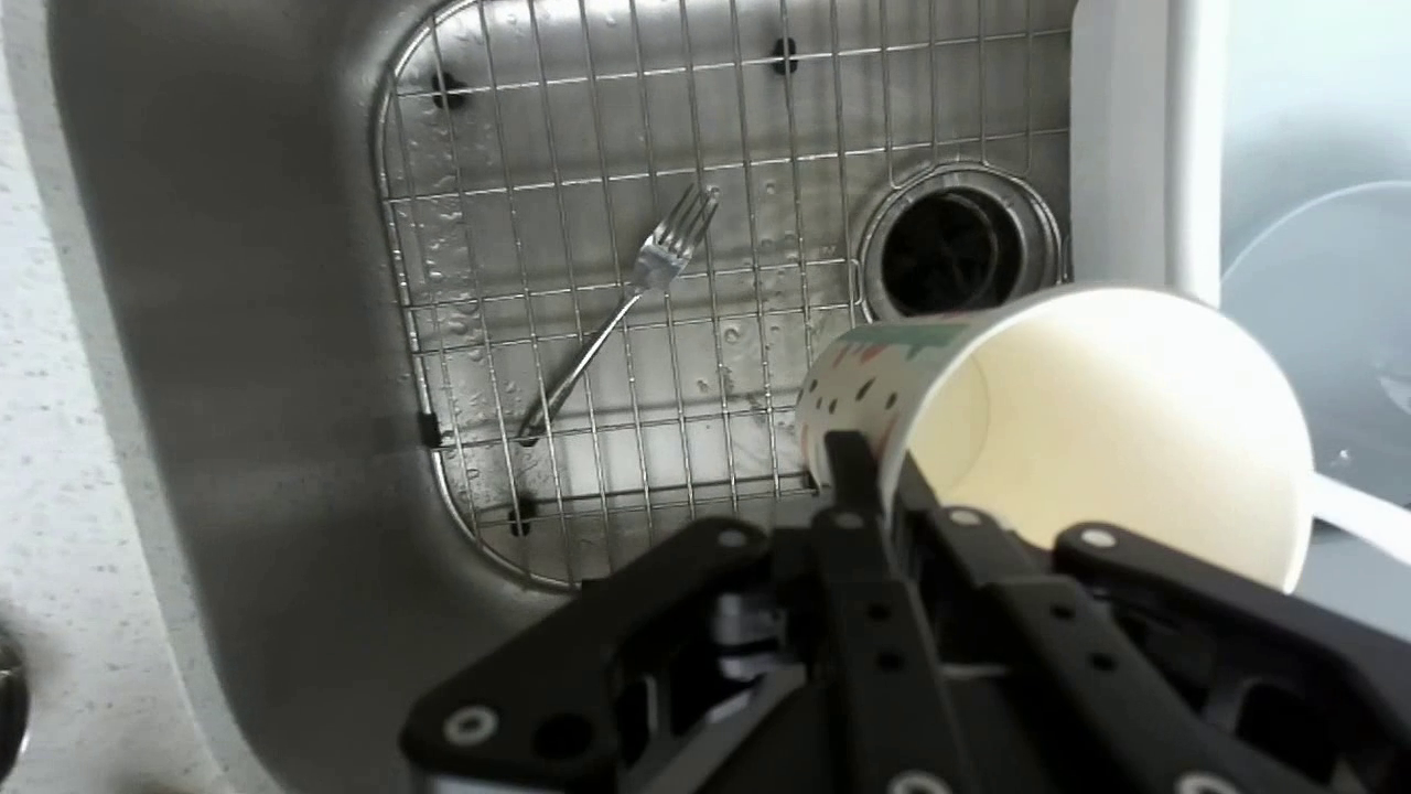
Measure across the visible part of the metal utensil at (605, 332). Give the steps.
Physical size ≈ 18.9 cm
Edges: (522, 445), (709, 195)
Size in the image = √((709 - 522)² + (445 - 195)²) = 312 px
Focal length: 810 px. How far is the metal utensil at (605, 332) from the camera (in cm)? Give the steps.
Distance = focal length × physical size / size in the image = 810 × 18.9 / 312 = 49.1 cm
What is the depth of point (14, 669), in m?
0.271
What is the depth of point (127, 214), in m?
0.279
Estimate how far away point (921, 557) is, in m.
0.137
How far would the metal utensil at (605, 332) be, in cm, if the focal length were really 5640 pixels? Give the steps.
Distance = focal length × physical size / size in the image = 5640 × 18.9 / 312 = 341.7 cm
